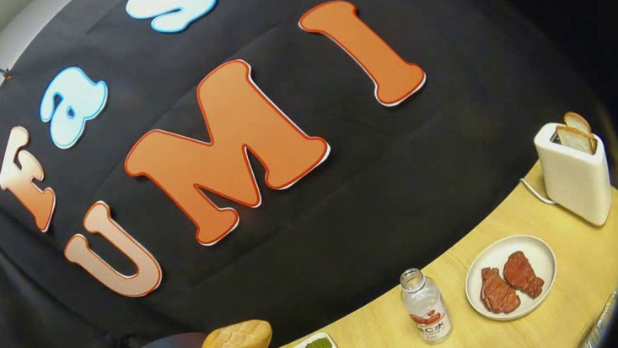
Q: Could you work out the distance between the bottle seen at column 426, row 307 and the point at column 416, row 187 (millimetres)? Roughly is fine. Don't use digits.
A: Three hundred nine millimetres
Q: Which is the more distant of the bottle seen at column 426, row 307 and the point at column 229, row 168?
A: The point at column 229, row 168
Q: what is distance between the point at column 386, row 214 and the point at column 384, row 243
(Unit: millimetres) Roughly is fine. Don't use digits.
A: Seventy-eight millimetres
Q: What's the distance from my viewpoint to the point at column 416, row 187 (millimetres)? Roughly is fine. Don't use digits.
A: Five hundred seventy-seven millimetres
